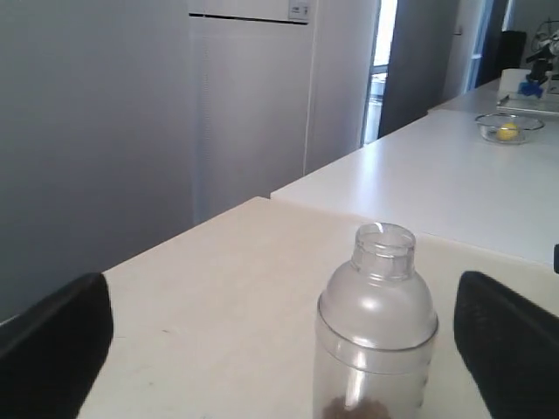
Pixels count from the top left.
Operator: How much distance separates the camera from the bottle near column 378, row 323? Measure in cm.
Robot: ~28.2 centimeters.
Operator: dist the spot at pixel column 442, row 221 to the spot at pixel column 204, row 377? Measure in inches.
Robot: ~21.9 inches.
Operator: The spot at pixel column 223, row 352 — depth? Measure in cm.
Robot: ~49.9 centimeters.
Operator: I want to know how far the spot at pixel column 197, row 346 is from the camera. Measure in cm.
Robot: ~50.6 centimeters.
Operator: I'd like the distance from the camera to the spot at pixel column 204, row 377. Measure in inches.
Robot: ~18.1 inches.
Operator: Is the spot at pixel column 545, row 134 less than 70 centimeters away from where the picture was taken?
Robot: Nope.
